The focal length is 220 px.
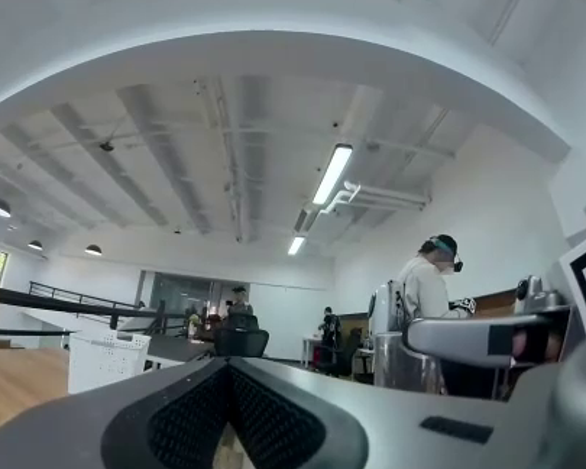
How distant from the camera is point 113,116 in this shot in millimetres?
2374

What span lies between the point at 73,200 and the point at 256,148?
541.0cm

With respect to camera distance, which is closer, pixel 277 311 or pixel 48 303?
pixel 48 303

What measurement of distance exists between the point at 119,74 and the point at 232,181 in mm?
2842

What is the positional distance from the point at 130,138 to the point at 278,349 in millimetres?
5848

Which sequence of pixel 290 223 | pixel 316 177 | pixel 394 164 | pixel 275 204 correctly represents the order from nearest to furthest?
pixel 394 164
pixel 316 177
pixel 275 204
pixel 290 223

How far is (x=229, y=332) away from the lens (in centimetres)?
172.8

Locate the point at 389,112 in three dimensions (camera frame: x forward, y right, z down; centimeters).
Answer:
(249.4, 119.4, -141.8)

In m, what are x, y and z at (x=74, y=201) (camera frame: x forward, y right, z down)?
(4.094, -5.838, -1.080)

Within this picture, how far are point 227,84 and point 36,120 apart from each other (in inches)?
136.64

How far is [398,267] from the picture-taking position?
3.844m

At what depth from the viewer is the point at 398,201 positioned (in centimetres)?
307.4

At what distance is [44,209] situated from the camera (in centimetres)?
376.1

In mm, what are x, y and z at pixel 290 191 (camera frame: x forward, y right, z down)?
(4142, -40, -793)

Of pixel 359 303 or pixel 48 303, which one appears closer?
pixel 48 303

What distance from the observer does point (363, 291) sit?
4806mm

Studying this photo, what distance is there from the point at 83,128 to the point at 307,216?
4.033 m

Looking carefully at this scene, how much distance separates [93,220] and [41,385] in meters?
7.080

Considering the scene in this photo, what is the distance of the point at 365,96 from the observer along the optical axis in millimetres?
2152

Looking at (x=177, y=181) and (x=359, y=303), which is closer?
(x=177, y=181)

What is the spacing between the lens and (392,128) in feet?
8.867

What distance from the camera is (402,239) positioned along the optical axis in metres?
3.840

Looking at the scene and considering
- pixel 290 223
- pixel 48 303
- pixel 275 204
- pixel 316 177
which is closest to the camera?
pixel 48 303
